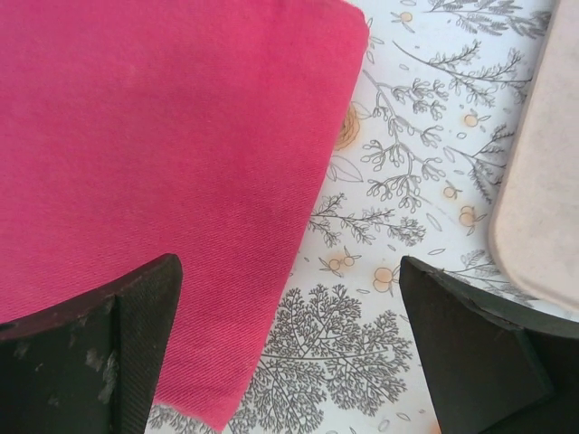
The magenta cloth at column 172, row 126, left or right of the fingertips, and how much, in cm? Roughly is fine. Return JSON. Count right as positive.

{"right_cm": -6}

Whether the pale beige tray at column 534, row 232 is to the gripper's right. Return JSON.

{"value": true}

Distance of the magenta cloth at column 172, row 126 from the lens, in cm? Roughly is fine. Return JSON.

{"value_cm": 18}

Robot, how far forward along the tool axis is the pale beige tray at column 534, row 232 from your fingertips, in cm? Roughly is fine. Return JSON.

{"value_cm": 6}

